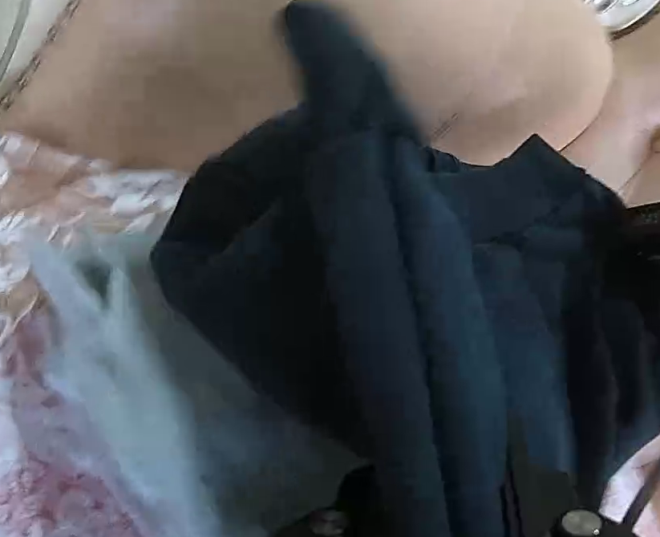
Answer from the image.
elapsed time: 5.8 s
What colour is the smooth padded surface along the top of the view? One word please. Tan
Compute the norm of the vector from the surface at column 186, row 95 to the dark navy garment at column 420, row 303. Close to 21.4 centimetres.
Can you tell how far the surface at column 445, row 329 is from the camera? Somewhere near 8.9 centimetres.
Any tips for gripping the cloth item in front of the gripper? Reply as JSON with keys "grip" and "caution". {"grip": "pinch a thick fold firmly between the jaws", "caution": "move slowly so the loose fabric doesn't snag or slip"}
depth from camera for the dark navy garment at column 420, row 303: I'd estimate 9.1 centimetres.
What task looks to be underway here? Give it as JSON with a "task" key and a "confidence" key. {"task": "picking up or handling a piece of clothing", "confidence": "medium"}
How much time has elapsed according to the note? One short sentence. The elapsed time is 5.8 s.
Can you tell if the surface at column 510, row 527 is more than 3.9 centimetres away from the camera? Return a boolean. True
